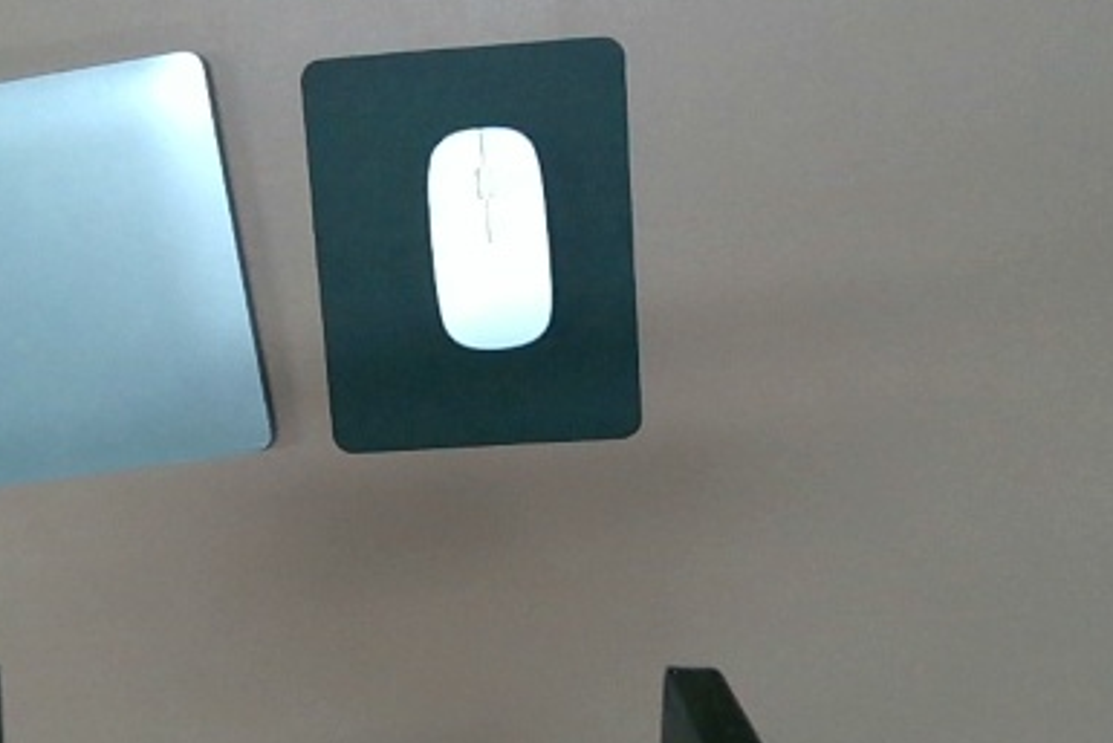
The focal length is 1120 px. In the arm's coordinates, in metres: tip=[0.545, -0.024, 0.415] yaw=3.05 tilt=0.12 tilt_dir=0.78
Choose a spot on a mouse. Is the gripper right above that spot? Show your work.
Mouse: at (490, 229)
Going straight down, the gripper lands at: (449, 243)
Gap right in the image: about 0.020 m
Gap up in the image: about 0.007 m
Image right, in the arm's axes = (cos(yaw), sin(yaw)) = (cos(3.05), sin(3.05)) = (-0.996, 0.091)
Image up, in the arm's axes = (-sin(yaw), cos(yaw)) = (-0.091, -0.996)
Move = gap right * image right + gap up * image up = 0.020 * (-0.996, 0.091) + 0.007 * (-0.091, -0.996) = (-0.021, -0.005) m
New position = tip + move = (0.545, -0.024) + (-0.021, -0.005) = (0.524, -0.029) m
Distance to move = sqrt((-0.021)^2 + (-0.005)^2) = 0.022 m
Lined up (within 0.02 m)? 0.022 >= 0.02, so no
